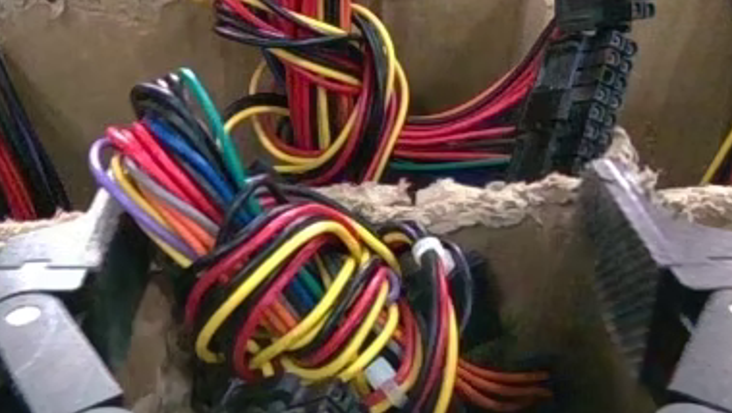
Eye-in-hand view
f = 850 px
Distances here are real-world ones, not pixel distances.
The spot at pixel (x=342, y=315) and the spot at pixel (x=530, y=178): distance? Around 6.6 centimetres, point to point.
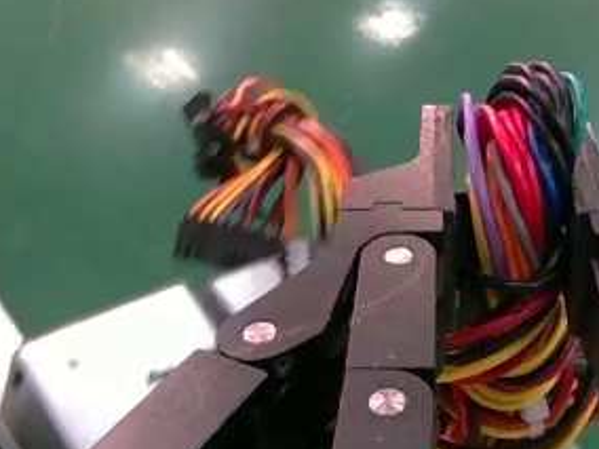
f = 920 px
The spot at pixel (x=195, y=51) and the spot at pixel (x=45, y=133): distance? Around 47.6 centimetres, point to point.
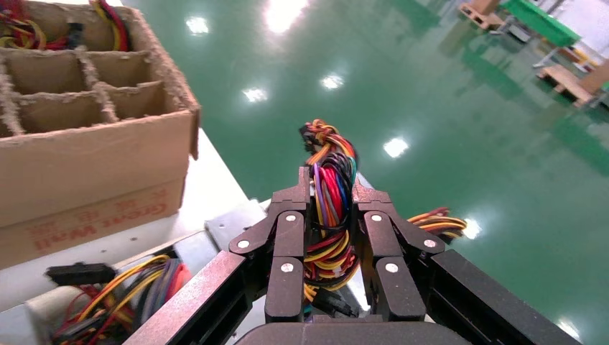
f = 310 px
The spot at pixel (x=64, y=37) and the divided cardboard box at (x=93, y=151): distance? Around 24.0 centimetres, point to point.
